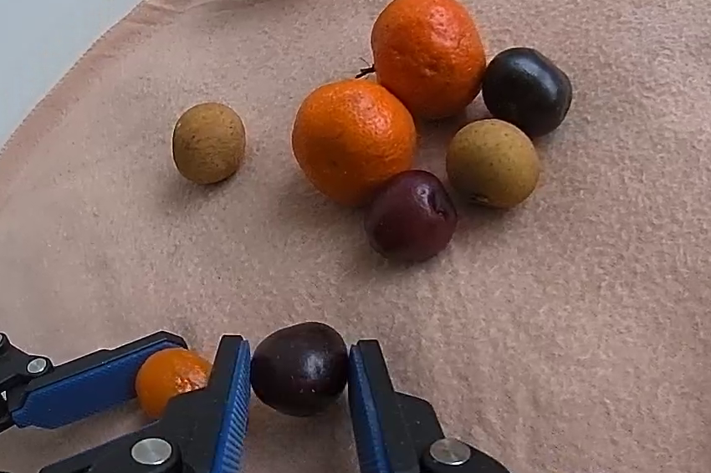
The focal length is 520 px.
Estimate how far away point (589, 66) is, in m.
0.141
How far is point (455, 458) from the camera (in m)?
0.074
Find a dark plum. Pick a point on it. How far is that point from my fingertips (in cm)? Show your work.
Where the fingertips would meet: pixel (296, 365), depth ≈ 12.9 cm
Dark plum: pixel (299, 369), depth ≈ 11.3 cm
Forward = object depth - fingertip depth = 11.3 - 12.9 = -1.6 cm
Right of the fingertips ≈ 0.0 cm
Down from the fingertips ≈ -0.3 cm
Distance = sqrt(forward^2 + right^2 + down^2) = sqrt((-1.6)^2 + 0.0^2 + (-0.3)^2) = 1.6 cm
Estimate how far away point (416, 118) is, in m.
0.161
